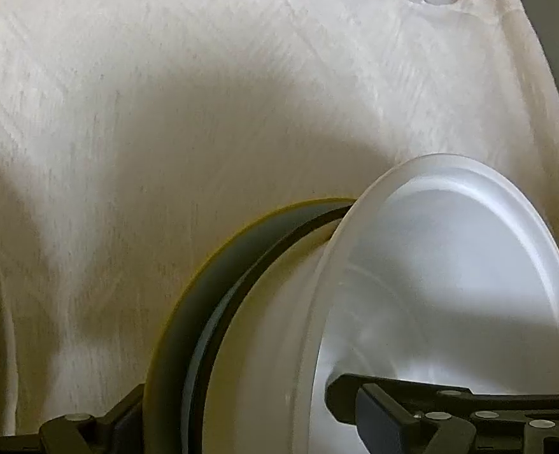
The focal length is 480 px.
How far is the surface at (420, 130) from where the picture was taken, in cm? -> 30.0 centimetres
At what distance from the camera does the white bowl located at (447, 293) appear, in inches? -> 6.9 inches
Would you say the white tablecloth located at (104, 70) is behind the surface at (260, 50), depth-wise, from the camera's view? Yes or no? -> no
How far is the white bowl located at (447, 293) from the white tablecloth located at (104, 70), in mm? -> 189 millimetres
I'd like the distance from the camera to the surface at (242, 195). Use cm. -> 23.5 centimetres
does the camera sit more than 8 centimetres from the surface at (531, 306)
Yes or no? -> yes
